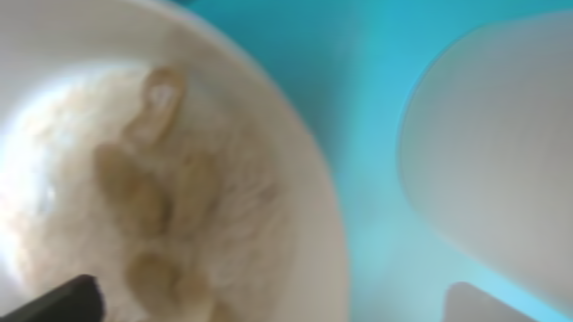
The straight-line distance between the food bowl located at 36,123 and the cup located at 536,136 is 0.13 metres.
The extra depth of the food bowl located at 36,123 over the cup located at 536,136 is 0.04 metres.
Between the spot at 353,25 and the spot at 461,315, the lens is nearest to the spot at 461,315.
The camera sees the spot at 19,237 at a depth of 0.13 metres.
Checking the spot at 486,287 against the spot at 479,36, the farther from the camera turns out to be the spot at 486,287.
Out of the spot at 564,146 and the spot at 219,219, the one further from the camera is the spot at 219,219.
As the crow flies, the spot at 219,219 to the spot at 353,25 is 0.07 metres.
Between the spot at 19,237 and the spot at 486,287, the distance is 0.16 metres.
